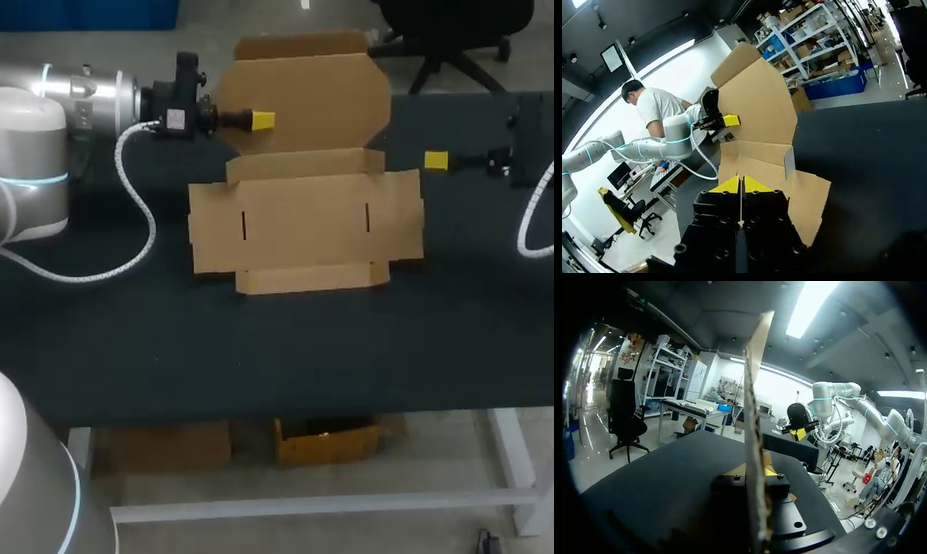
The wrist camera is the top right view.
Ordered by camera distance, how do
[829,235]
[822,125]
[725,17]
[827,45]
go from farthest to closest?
[725,17], [827,45], [822,125], [829,235]

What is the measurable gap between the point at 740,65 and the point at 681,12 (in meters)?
3.875

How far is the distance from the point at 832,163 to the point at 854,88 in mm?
2083

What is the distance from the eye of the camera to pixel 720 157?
0.792m

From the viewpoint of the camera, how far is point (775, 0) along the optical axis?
2588 millimetres

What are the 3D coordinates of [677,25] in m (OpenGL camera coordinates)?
(-1.678, 2.732, -2.670)

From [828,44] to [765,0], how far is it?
2.396m

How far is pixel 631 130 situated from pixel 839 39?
14.255 ft

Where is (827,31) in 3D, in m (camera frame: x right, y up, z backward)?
(1.461, 1.797, -1.814)

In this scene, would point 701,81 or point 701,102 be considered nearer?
point 701,102

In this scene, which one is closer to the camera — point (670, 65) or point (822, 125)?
point (822, 125)

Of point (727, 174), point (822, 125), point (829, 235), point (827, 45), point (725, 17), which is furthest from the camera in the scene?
point (725, 17)

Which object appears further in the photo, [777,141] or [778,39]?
[778,39]

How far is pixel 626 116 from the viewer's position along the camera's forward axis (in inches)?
97.37

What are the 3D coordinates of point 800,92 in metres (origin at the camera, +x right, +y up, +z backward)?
(0.822, 0.635, -2.023)

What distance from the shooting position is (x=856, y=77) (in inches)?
59.97

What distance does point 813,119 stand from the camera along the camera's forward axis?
20.35 inches

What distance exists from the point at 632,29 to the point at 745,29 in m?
2.987

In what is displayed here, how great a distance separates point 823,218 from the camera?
0.215 meters

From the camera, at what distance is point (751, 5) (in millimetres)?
2707

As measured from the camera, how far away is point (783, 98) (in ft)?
0.644

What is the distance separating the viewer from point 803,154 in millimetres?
405

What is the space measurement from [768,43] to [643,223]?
4.517 m
